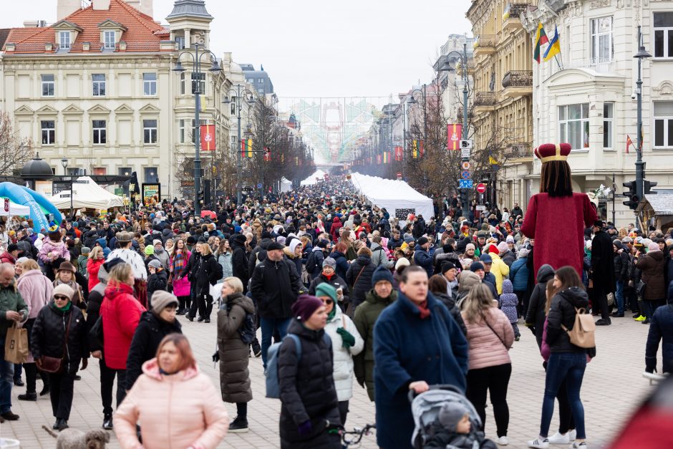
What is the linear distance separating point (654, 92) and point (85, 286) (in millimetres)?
27846

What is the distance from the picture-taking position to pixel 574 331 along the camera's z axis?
333 inches

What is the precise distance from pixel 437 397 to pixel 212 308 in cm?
1726

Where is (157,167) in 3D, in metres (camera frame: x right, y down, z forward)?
(-13.15, -4.22, 75.31)

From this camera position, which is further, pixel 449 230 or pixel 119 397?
pixel 449 230

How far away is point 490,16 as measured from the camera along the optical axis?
61250mm

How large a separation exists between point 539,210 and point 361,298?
110 inches

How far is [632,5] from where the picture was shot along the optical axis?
36.8m

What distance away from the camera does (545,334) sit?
8656 millimetres

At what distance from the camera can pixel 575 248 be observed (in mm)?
11523

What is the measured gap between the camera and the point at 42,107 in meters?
75.9

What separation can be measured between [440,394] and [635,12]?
33.7 metres

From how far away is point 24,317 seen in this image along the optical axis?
1059cm

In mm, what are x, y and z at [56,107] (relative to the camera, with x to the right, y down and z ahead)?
(-20821, -8669, 76000)

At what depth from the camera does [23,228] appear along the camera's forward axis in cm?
2523

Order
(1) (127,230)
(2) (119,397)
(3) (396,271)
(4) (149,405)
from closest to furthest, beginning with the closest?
1. (4) (149,405)
2. (2) (119,397)
3. (3) (396,271)
4. (1) (127,230)

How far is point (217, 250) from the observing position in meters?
19.9

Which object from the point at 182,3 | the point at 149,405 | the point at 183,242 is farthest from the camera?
the point at 182,3

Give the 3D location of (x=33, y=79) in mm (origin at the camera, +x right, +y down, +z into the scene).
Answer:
(-22374, -10672, 75500)

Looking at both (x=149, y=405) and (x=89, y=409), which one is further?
(x=89, y=409)

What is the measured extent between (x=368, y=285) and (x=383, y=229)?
60.4 ft

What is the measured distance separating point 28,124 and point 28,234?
179ft

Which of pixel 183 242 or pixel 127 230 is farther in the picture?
pixel 127 230
